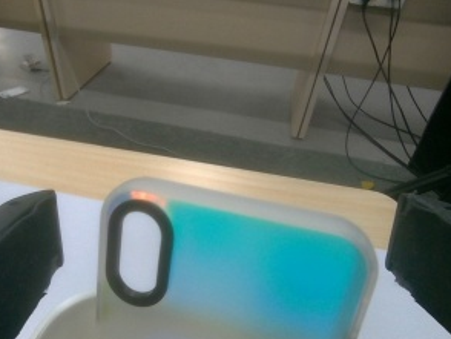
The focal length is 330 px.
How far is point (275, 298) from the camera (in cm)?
9.1
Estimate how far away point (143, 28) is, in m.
1.406
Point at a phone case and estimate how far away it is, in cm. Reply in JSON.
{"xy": [260, 270], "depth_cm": 8.9}
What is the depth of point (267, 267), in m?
0.089
